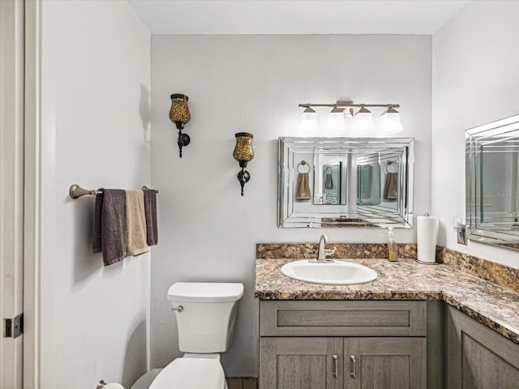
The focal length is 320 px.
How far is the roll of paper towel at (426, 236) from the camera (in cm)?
199.8
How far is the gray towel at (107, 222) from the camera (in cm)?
139.3
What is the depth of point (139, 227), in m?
1.650
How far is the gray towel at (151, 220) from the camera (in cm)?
185.6
